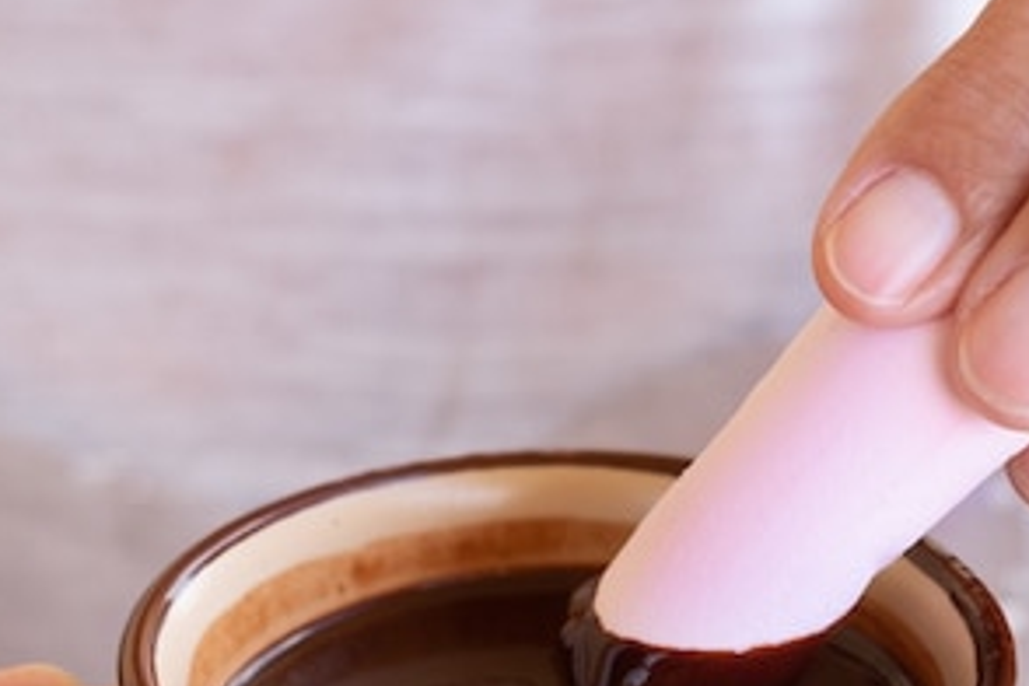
Prompt: what is distance of the pink marshmallow at x=803, y=491 to the camera
Report lengths in mm. Answer in JSON.
Response: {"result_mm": 326}

